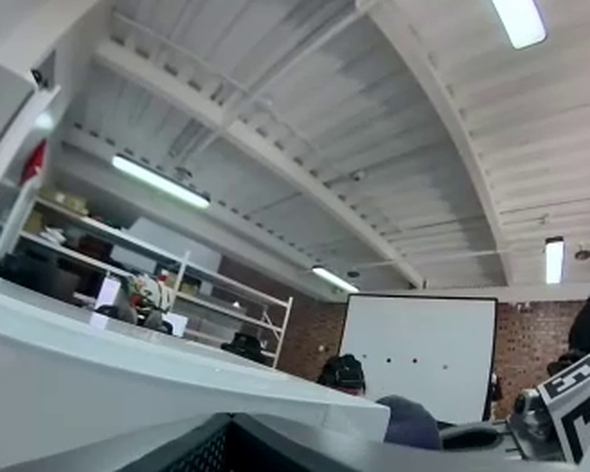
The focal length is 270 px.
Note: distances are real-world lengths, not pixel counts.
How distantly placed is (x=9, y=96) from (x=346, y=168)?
2.712m

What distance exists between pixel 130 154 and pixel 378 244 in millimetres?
3543

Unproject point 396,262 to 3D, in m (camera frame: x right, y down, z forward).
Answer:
(1.548, 0.368, 4.121)

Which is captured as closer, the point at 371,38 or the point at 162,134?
the point at 371,38

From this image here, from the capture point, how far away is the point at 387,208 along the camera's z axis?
10.862 feet

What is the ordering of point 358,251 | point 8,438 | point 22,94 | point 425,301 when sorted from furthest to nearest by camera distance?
1. point 358,251
2. point 425,301
3. point 22,94
4. point 8,438

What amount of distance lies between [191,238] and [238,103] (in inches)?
99.80

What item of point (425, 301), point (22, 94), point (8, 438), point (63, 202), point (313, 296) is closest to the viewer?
point (8, 438)

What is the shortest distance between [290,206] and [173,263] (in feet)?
5.785

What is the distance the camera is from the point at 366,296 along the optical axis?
2.330 m

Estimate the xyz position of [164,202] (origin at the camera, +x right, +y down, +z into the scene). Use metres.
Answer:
(-1.863, -0.529, 3.648)

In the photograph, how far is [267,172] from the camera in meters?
3.085

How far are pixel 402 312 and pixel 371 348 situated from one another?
374 mm

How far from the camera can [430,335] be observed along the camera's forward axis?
6.199 ft

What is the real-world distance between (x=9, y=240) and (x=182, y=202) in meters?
2.363

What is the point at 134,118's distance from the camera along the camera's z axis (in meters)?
2.496

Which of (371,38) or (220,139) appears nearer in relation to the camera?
(371,38)

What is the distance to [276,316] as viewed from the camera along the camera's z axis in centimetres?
458.5

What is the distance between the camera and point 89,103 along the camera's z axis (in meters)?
2.290

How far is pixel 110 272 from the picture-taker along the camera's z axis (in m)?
2.547

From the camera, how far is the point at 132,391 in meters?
0.092

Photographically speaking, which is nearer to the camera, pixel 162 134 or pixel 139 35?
pixel 139 35

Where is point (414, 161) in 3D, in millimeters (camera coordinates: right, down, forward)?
(1122, -705, 2532)
